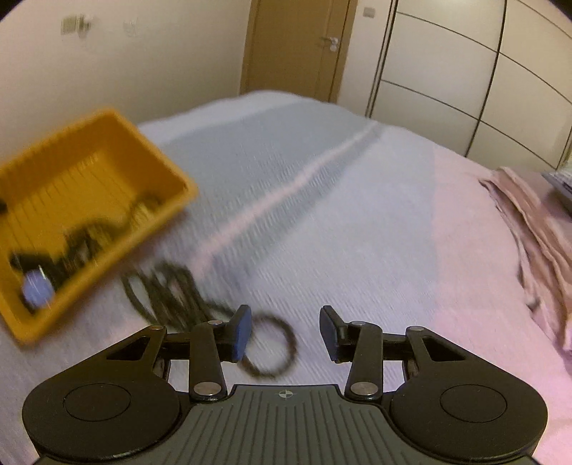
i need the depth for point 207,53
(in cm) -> 157.5 cm
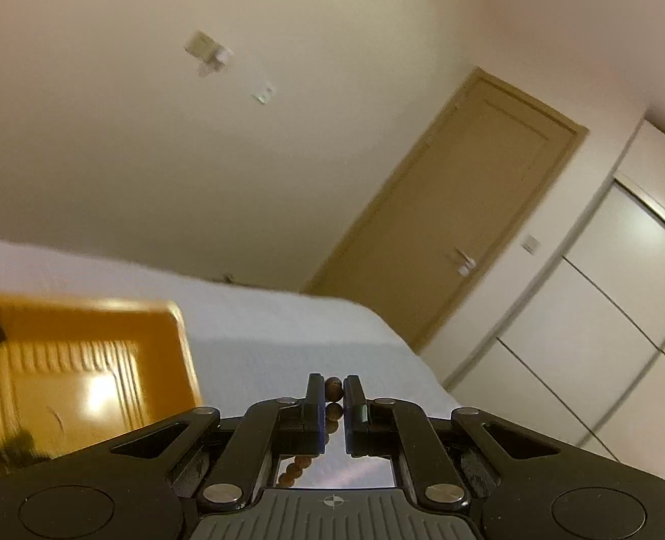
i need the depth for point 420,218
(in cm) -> 238.8 cm
